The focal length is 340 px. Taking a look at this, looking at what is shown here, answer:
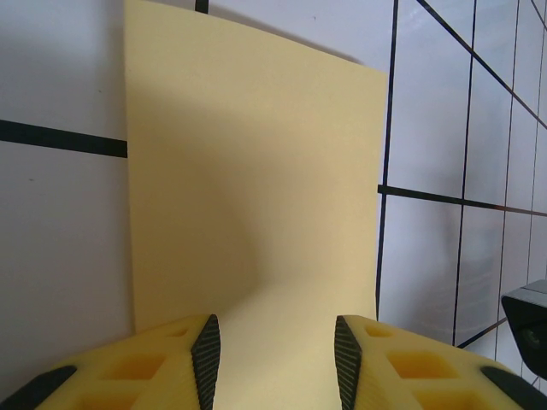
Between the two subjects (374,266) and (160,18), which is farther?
(374,266)

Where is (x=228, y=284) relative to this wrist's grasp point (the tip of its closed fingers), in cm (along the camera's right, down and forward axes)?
(-1.4, -1.1, 0.8)

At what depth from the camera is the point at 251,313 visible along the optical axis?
0.108m

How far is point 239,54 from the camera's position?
0.330 ft

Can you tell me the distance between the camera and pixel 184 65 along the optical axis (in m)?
0.089

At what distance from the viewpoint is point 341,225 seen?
137 millimetres

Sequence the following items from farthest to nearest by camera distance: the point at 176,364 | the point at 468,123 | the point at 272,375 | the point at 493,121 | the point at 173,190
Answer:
the point at 493,121
the point at 468,123
the point at 272,375
the point at 173,190
the point at 176,364

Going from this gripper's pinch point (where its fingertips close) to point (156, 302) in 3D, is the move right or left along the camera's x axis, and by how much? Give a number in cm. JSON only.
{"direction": "left", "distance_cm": 3.1}

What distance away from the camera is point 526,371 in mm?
369

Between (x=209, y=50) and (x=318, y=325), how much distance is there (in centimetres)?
10.3

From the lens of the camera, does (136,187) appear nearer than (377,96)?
Yes

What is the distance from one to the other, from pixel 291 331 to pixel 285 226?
0.125ft

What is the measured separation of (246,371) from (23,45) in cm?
10.3

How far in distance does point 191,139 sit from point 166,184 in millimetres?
14

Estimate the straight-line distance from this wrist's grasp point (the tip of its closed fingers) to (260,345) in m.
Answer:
0.021

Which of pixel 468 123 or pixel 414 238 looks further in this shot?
pixel 468 123

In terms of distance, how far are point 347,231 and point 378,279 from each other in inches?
1.37

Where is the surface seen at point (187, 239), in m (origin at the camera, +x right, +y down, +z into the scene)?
(-0.023, 0.009, 0.092)

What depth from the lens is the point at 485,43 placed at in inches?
9.46

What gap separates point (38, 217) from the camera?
0.069 m

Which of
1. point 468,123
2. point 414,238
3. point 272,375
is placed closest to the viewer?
point 272,375

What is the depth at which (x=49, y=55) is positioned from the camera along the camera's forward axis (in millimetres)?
69

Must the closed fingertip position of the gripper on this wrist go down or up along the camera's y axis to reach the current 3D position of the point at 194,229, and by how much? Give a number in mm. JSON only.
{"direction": "up", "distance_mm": 28}

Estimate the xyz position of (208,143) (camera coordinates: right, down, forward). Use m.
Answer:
(-0.018, -0.018, 0.095)

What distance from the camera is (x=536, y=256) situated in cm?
38.0

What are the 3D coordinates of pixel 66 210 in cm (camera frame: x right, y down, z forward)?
(-4.4, 0.1, 7.2)

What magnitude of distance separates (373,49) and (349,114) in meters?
0.035
